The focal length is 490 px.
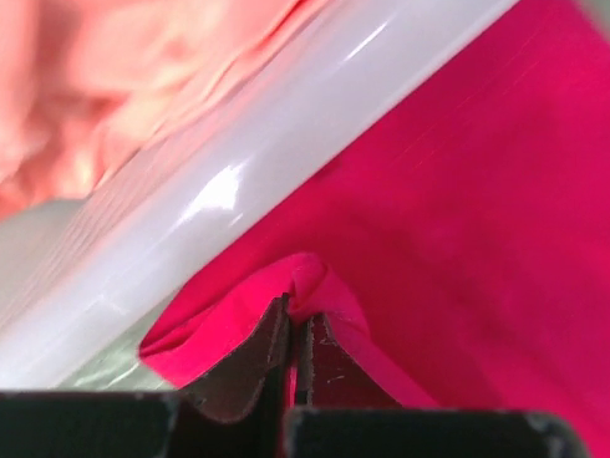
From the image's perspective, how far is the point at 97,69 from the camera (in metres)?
0.170

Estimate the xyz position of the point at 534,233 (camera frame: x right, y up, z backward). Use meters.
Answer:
(0.082, -0.002, -0.170)

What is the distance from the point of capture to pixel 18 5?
6.24 inches

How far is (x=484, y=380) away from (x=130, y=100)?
16.8 centimetres

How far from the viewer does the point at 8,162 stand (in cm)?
17.1

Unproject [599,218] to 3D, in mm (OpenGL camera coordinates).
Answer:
(103, 4, -166)

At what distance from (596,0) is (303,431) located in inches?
6.71

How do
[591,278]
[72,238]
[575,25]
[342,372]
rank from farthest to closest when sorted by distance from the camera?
[72,238] → [591,278] → [575,25] → [342,372]

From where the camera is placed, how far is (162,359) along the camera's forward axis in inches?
7.64

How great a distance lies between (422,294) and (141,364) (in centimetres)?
12.9

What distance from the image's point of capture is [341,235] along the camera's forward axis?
176mm

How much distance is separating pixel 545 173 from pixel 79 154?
0.166m

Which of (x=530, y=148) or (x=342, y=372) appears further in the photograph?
(x=530, y=148)

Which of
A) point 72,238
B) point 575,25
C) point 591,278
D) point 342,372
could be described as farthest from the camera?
point 72,238

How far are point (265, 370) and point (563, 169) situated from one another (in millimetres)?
129

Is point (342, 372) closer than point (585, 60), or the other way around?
point (342, 372)

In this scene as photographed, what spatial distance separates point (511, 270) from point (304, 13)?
0.370ft

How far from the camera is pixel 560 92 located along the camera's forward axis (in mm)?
157

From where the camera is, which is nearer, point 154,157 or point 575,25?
point 575,25

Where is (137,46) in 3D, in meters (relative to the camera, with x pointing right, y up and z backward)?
(-0.056, 0.061, -0.167)

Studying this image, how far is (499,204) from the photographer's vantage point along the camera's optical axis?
170mm

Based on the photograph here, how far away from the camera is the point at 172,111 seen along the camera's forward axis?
0.173m

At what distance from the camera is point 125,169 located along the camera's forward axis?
0.182 metres
